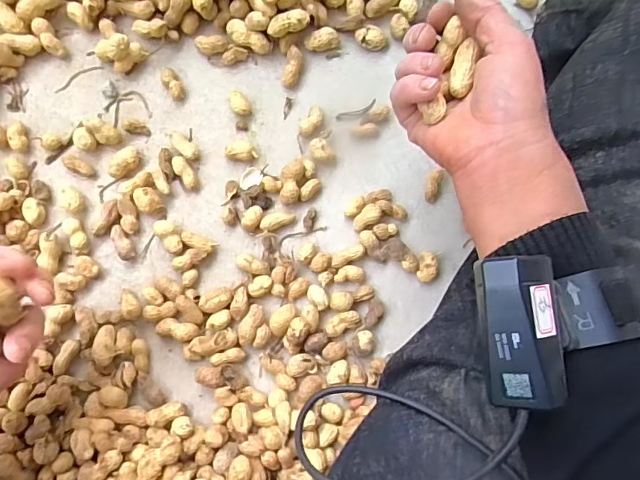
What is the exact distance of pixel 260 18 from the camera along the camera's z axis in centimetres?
37.5

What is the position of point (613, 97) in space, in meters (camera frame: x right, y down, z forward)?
(0.209, -0.102, 0.353)

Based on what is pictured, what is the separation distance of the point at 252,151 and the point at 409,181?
0.437 ft

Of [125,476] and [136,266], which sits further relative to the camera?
[136,266]

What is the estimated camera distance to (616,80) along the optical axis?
35.6 centimetres

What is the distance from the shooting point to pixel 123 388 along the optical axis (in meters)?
0.347

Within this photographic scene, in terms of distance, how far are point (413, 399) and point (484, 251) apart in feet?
0.356

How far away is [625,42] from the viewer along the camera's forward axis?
1.190 ft

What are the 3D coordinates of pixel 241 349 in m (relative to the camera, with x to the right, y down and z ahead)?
(-0.060, 0.084, 0.370)

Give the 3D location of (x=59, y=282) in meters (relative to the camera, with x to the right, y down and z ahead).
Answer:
(-0.196, 0.032, 0.355)

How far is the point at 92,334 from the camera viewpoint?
354 millimetres

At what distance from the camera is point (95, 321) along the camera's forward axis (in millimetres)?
357

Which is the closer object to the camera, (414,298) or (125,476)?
(125,476)

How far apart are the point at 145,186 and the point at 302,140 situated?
130 millimetres

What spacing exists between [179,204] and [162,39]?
0.136 m

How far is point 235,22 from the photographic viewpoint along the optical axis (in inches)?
15.13

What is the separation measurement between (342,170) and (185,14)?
0.178 m

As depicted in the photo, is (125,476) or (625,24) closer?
(125,476)

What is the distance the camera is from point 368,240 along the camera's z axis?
15.20 inches

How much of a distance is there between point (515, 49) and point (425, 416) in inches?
8.77

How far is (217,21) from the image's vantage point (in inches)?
15.34
